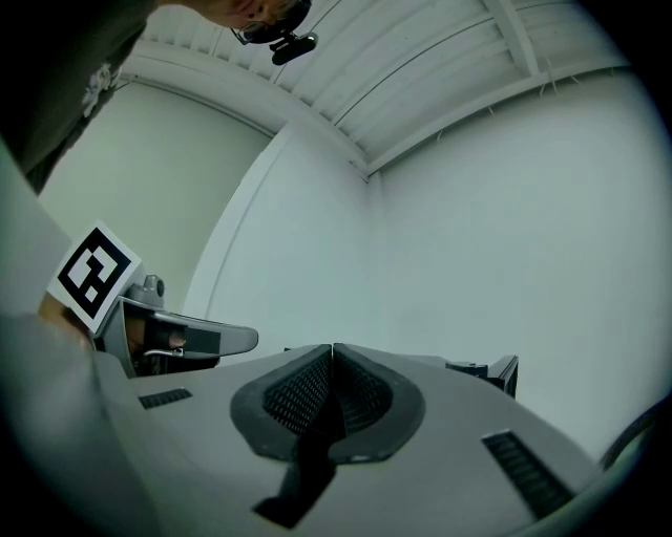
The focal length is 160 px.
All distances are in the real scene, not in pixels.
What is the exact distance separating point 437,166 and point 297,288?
1467 mm

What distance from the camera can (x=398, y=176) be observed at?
1403 mm

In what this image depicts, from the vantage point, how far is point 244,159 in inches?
39.98

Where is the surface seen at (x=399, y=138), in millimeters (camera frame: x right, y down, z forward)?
(663, -1317, 1312)

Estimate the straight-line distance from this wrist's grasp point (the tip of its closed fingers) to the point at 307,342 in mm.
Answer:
749

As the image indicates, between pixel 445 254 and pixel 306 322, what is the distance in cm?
92.1

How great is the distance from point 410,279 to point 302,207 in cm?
85.4

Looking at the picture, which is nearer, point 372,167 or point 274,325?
point 274,325

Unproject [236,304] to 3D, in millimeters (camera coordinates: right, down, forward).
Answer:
(-426, 167, 610)

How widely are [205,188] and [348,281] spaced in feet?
3.758

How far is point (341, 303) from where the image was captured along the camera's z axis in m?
0.970

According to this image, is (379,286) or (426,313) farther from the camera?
(379,286)

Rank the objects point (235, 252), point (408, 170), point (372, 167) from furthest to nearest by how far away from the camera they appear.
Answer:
1. point (372, 167)
2. point (408, 170)
3. point (235, 252)

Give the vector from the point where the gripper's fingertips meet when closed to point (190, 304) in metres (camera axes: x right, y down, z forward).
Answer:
(-0.560, 0.099, 0.377)

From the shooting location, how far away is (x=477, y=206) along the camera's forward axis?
773 millimetres

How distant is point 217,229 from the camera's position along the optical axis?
620 millimetres

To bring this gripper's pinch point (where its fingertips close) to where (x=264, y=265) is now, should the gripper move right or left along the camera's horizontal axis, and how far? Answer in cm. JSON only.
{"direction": "left", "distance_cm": 34.1}

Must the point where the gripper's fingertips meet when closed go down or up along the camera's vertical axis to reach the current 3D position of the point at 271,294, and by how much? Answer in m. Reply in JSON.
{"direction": "down", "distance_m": 0.082}

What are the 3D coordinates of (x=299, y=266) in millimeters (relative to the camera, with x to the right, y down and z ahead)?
(-196, 5, 859)

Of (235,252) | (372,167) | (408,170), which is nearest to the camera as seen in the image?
(235,252)

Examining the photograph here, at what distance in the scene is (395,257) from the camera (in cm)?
115.0

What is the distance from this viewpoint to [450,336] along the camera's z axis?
0.704 m

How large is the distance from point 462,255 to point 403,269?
1.295 ft

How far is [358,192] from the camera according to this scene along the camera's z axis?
4.849 feet

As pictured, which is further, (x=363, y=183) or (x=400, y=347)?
(x=363, y=183)

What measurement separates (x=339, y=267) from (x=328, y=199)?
53.8 cm

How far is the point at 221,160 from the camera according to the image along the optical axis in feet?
2.929
